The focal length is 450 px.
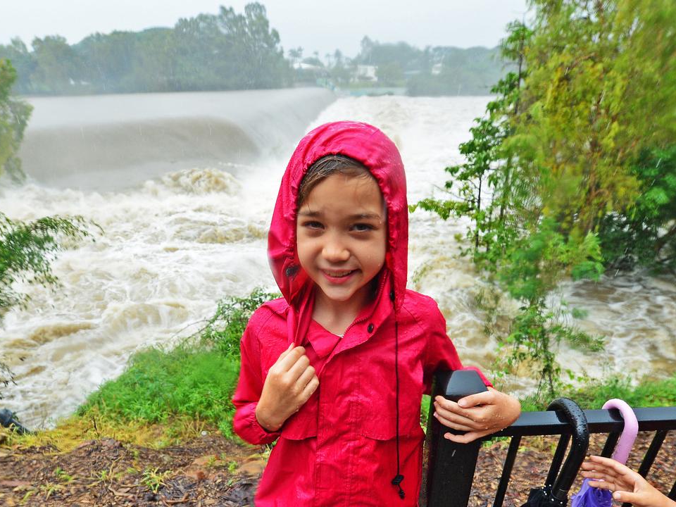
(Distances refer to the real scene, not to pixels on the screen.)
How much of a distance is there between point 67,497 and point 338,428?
2512mm

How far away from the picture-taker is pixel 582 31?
5.51 metres

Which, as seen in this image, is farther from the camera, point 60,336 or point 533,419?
point 60,336

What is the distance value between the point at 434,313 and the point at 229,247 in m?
9.14

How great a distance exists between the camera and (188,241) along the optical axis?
9.95m

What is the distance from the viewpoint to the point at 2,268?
4137 millimetres

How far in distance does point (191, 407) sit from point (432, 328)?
3.77 m

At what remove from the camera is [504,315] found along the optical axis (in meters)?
6.94

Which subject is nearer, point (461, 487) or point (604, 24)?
point (461, 487)

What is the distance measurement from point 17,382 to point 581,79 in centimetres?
770

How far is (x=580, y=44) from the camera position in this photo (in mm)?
5523

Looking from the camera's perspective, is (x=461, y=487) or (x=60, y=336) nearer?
(x=461, y=487)

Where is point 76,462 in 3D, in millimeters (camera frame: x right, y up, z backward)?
(-1843, -1476, -2987)

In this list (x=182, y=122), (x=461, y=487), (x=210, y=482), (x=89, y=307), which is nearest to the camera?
(x=461, y=487)

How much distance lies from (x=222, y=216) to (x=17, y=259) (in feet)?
22.5

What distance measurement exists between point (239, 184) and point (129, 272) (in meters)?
5.80

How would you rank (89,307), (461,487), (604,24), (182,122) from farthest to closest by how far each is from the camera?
(182,122) → (89,307) → (604,24) → (461,487)

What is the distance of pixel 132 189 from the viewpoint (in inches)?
494

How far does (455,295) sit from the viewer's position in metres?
7.44

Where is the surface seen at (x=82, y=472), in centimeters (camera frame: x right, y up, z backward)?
(-174, -149, -289)

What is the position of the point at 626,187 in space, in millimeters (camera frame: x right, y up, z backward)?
(3498, 806, -5877)

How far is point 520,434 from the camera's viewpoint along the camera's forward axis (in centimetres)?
109

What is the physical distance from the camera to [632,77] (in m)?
5.38
